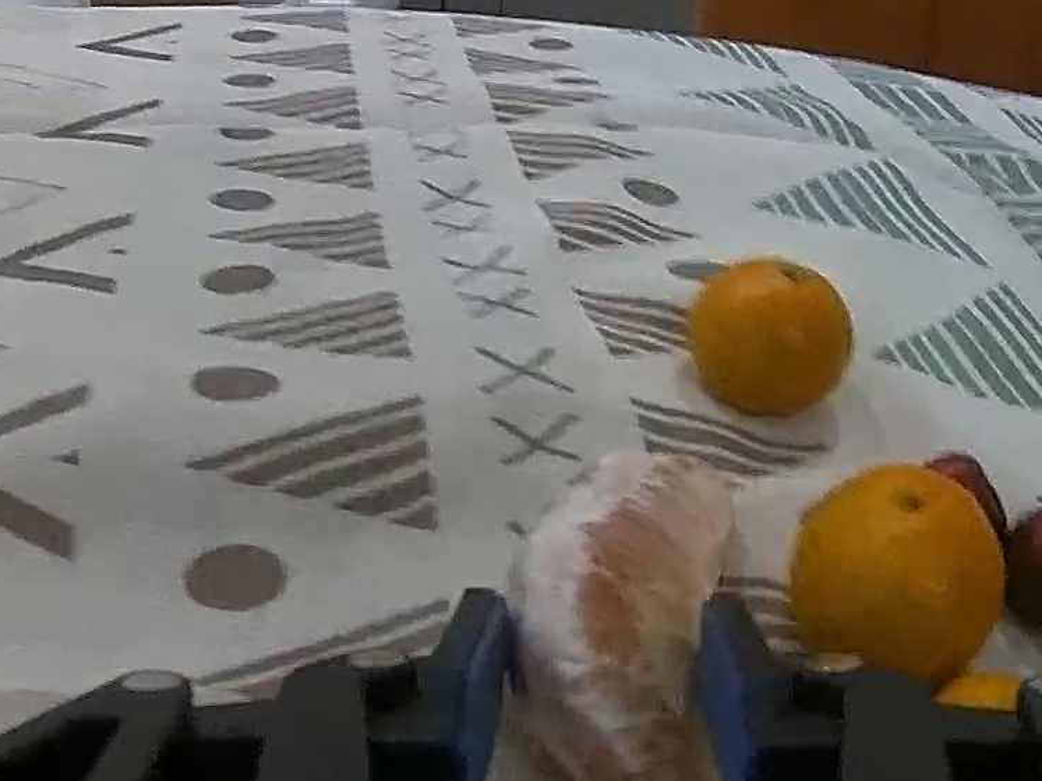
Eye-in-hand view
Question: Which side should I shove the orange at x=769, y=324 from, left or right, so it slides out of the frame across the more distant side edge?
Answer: right

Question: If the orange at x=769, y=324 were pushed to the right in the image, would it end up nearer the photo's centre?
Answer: no

